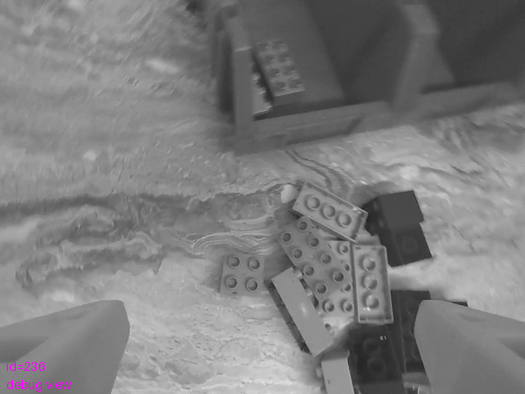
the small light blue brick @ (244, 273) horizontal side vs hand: left
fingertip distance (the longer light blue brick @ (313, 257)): 16.7 cm
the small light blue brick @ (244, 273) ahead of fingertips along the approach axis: 13.2 cm
